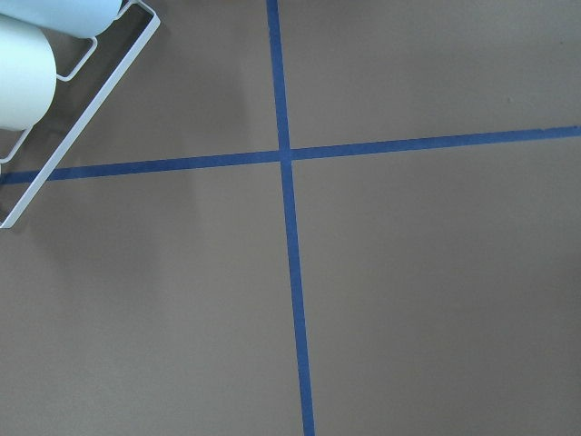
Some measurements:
### How far apart, point to point, are the cup rack at [84, 115] and the spot at [476, 361]? A rough figure will do.
16 inches

### The cup rack at [84, 115] is how far from the camera? A rough figure will do.
14 inches

### Depth estimate for the spot at [258, 243], please. A rough figure will do.
15 inches

### what depth is the spot at [187, 198] at
A rough figure will do.
15 inches

### Estimate the distance from the camera to the spot at [476, 361]. A rough figure will do.
15 inches

